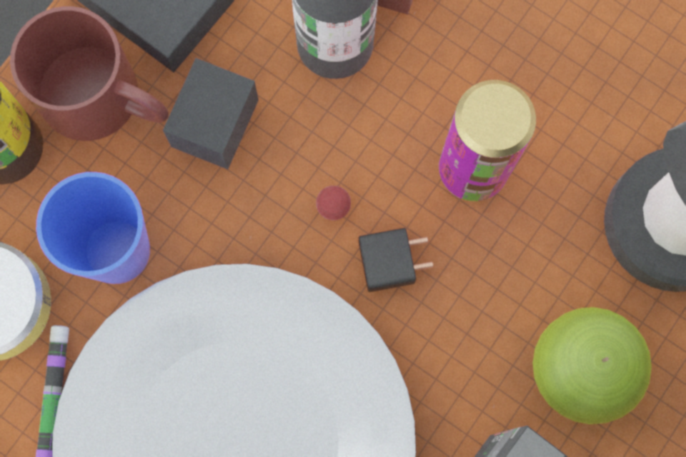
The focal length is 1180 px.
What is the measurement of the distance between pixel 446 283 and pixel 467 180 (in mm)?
89

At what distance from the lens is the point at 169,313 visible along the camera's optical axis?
2.828 feet

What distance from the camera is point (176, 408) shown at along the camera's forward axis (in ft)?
2.815

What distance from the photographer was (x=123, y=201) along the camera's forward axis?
0.829 meters

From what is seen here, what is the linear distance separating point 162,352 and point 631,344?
33.4cm

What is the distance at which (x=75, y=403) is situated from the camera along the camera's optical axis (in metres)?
0.844

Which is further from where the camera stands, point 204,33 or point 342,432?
point 204,33

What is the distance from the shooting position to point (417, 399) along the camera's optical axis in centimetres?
86.4

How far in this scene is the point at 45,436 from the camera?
33.27 inches

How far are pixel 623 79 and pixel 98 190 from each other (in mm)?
408

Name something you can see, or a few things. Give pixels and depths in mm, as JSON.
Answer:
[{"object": "ball", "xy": [333, 203], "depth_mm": 868}, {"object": "block", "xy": [211, 113], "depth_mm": 861}]

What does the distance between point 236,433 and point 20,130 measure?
26.7 cm

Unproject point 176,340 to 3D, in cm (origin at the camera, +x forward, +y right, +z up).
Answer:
(86.4, -12.2, -8.2)

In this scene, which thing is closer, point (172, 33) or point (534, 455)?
point (534, 455)

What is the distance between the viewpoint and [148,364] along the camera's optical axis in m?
0.861

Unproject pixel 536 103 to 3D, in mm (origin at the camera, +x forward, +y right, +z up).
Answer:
(911, 149, 96)

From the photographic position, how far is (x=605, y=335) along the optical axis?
802mm

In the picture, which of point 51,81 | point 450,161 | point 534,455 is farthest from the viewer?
point 51,81
